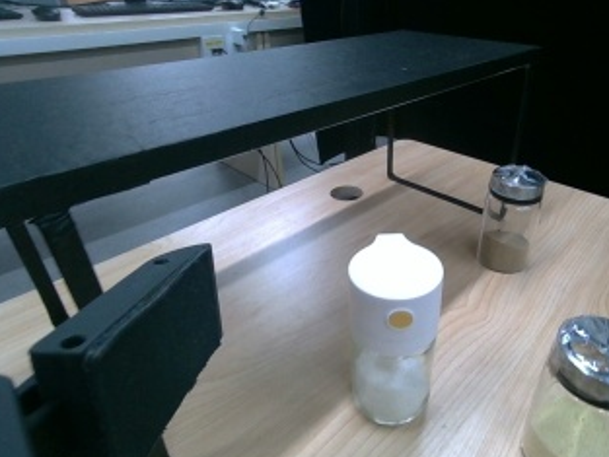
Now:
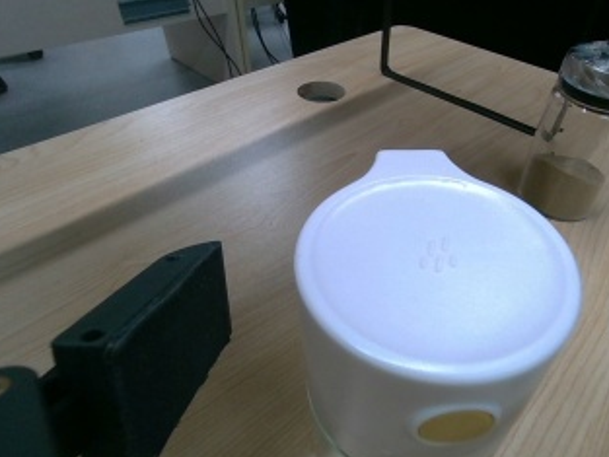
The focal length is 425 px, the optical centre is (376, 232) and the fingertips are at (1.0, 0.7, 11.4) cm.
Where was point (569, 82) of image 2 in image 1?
[493, 190]
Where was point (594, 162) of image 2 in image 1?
[525, 234]
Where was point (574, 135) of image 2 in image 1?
[515, 217]
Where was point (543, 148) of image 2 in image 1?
[495, 227]
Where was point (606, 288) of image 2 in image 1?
[527, 311]
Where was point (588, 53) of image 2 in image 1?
[502, 173]
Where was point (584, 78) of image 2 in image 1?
[500, 188]
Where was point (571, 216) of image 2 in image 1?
[509, 270]
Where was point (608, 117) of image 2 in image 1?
[520, 209]
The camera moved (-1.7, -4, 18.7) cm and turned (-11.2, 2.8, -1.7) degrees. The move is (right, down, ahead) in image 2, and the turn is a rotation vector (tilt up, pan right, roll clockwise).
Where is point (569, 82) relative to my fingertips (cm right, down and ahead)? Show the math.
Same point in image 1: (493, 190)
Lens distortion: small
With the camera's turn undone = (493, 190) rotated by (11.2, -2.8, 1.7) degrees = (477, 108)
Disparity in x = 477 − 569 = -92 px
Pixels from centre = 477 − 376 = 101 px
Depth = (focal length × move right − pixels from centre × move ahead) / disparity = (425 × (-1.7) − 101 × 18.7) / (-92) = (-722.5 − 1888.7) / (-92) = -2611.2 / (-92) = 28.4 cm
Right of the camera = (x − centre x) × depth / focal length = (569 − 376) × 28.4 / 425 = 12.9 cm
Down from the camera = (y − centre y) × depth / focal length = (82 − 232) × 28.4 / 425 = -10.0 cm
From the fingertips = (right, down, depth) − fingertips = (12.9, -10.0, 28.4) − (1.0, 0.7, 11.4) = (11.9, -10.7, 17.0) cm
Between the fingers? no
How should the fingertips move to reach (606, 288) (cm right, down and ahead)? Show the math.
Same point in image 1: (527, 311)
Lens distortion: small
With the camera's turn undone = (527, 311) rotated by (11.2, -2.8, 1.7) degrees = (500, 230)
Disparity in x = 500 − 606 = -106 px
Pixels from centre = 500 − 376 = 124 px
Depth = (focal length × move right − pixels from centre × move ahead) / disparity = (425 × (-1.7) − 124 × 18.7) / (-106) = (-722.5 − 2318.8) / (-106) = -3041.3 / (-106) = 28.7 cm
Right of the camera ≈ 15.7 cm
Down from the camera ≈ 3.8 cm
From the fingertips = (right, down, depth) − fingertips = (15.7, 3.8, 28.7) − (1.0, 0.7, 11.4) = (14.7, 3.1, 17.3) cm
Between the fingers? no
